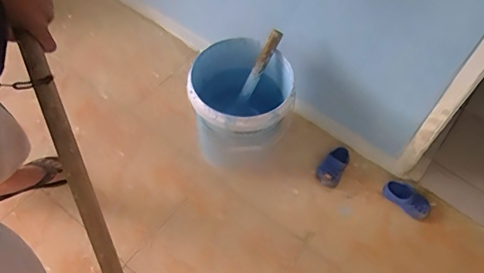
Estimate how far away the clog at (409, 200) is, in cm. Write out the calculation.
Edges: (386, 183), (428, 214)
Physical size across the view ≈ 17.8 cm
Size in pixels = sqrt((428 - 386)^2 + (214 - 183)^2) = 52 px
Focal length ≈ 430 px
Distance from the camera = focal length * physical size / size in pixels = 430 * 17.8 / 52 = 147.2 cm
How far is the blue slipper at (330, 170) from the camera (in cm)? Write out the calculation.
Edges: (342, 147), (322, 184)
Physical size across the view ≈ 14.8 cm
Size in pixels = sqrt((342 - 322)^2 + (184 - 147)^2) = 42 px
Distance from the camera = focal length * physical size / size in pixels = 430 * 14.8 / 42 = 151.5 cm
